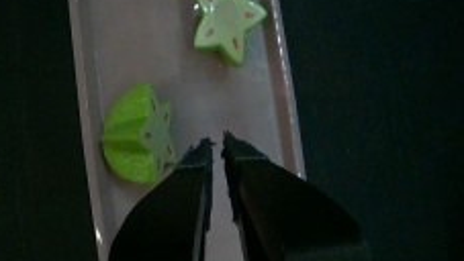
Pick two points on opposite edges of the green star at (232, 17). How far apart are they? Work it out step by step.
Real size ≈ 4.0 cm
Edges: (203, 17), (264, 17)
Size in pixels = 264 − 203 = 61 px
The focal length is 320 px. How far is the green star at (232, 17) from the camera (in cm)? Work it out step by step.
Depth = focal length × real size ÷ size in pixels = 320 × 4.0 ÷ 61 = 21.0 cm
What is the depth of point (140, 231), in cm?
7.9
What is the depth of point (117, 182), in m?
0.22
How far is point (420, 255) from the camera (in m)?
0.23
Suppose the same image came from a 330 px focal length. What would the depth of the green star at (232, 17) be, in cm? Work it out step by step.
Depth = focal length × real size ÷ size in pixels = 330 × 4.0 ÷ 61 = 21.6 cm
